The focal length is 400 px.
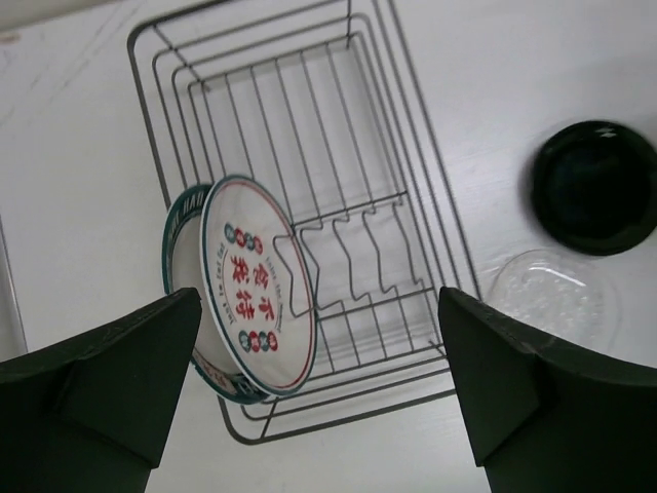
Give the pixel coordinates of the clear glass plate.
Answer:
(554, 298)

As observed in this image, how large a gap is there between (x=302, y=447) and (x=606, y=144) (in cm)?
48.4

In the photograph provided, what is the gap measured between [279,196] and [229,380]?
22.4 centimetres

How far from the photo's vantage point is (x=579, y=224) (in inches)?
17.46

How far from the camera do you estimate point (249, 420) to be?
0.465m

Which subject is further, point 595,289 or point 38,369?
point 595,289

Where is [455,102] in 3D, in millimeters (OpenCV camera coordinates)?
(143, -174, 463)

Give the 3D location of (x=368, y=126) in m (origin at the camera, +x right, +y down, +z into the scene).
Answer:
(0.043, -0.146, 0.467)

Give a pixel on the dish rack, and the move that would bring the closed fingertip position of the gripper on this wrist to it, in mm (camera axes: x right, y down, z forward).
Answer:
(349,416), offset (27, 172, 310)

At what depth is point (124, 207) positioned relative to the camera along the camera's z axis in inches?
18.92

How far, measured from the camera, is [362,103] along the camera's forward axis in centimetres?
46.8

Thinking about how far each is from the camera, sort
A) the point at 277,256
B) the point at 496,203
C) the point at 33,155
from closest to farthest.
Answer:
the point at 277,256 < the point at 496,203 < the point at 33,155

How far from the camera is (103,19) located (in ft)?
1.608

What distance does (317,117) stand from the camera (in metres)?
0.468

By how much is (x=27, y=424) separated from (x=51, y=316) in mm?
507

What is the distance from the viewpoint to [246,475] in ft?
1.522

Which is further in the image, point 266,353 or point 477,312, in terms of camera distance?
point 266,353

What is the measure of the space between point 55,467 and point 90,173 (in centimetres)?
49.4

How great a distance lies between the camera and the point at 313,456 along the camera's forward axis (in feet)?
1.509
